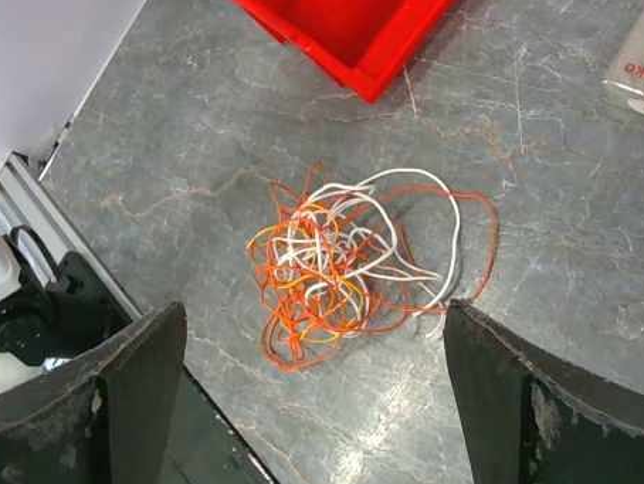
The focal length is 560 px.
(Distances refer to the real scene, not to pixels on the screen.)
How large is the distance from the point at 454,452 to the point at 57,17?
25.50 inches

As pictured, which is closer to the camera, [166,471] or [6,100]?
[166,471]

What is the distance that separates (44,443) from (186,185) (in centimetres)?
49.0

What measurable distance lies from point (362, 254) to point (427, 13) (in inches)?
7.34

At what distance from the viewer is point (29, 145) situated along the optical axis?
0.730 m

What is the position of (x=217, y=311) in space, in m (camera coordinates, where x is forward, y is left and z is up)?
(0.492, 0.093, -0.062)

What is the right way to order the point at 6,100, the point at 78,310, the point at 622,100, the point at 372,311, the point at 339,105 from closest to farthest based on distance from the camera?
the point at 622,100
the point at 372,311
the point at 339,105
the point at 78,310
the point at 6,100

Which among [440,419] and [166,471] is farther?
[166,471]

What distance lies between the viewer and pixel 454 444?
367mm

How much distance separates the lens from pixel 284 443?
431mm

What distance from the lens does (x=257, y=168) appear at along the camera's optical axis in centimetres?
50.6

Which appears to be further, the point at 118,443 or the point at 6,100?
the point at 6,100

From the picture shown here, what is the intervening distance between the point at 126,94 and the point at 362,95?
331 mm

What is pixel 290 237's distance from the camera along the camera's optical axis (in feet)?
1.298

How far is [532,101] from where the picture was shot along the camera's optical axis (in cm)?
39.3

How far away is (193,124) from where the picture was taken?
562mm

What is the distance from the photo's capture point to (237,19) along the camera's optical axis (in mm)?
564

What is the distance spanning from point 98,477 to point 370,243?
1.124 ft

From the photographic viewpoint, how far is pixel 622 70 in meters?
0.341

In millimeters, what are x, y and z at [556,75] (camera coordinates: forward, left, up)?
(388, -165, 116)

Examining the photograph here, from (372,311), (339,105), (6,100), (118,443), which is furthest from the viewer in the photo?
(6,100)

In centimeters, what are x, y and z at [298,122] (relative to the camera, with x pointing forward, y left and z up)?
(49.4, 2.1, 10.6)

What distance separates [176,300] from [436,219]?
25.7cm
